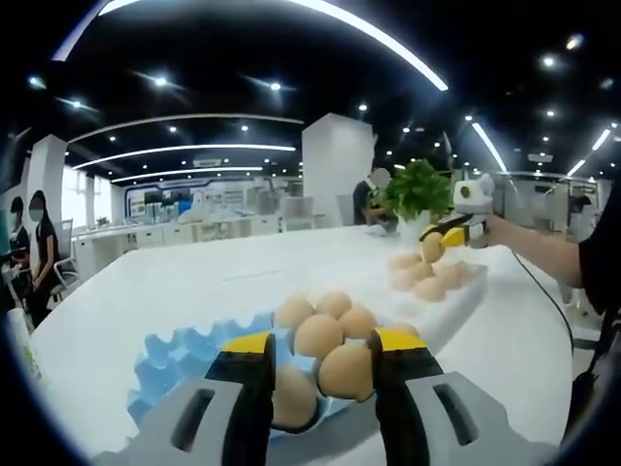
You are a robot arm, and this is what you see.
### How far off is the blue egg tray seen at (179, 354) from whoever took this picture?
It's about 12.5 centimetres away.

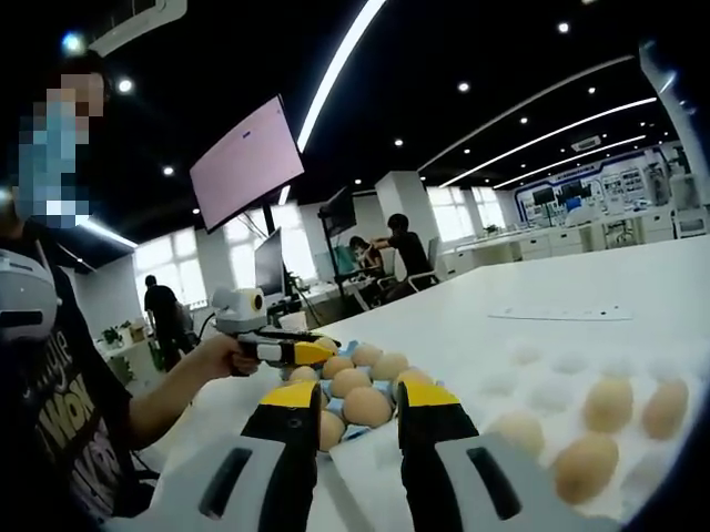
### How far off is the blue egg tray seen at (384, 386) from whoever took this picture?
It's about 21.7 centimetres away.

